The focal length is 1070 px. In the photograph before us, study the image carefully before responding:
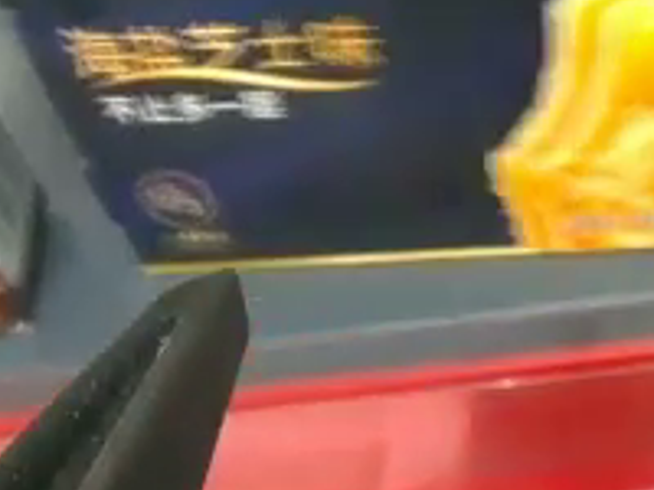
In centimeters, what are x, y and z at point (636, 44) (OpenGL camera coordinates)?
(5.8, 3.8, -20.2)

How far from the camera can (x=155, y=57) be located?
228mm

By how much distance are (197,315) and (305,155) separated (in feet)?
0.414

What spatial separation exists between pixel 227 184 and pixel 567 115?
3.05 inches

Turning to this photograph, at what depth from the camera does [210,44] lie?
0.223 meters

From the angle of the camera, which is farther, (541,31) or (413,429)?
(413,429)

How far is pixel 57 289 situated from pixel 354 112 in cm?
9.5

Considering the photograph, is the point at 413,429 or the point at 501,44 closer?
the point at 501,44

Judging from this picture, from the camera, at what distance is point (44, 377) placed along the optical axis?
0.866 feet

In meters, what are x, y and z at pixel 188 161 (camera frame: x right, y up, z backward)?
(-0.028, 0.017, -0.248)

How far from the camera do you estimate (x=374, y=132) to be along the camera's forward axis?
0.758 ft

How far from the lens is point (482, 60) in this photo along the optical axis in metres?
0.212

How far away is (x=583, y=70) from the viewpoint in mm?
209

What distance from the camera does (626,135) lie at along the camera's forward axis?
218mm

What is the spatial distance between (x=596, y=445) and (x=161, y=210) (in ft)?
0.368

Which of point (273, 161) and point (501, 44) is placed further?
point (273, 161)

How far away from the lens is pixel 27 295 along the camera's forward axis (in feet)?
0.907

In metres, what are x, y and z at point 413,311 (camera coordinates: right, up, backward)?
(0.020, -0.015, -0.248)

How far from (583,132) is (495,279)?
4.4 cm

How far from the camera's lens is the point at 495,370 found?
23.9 cm

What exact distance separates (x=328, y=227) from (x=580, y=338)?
63mm
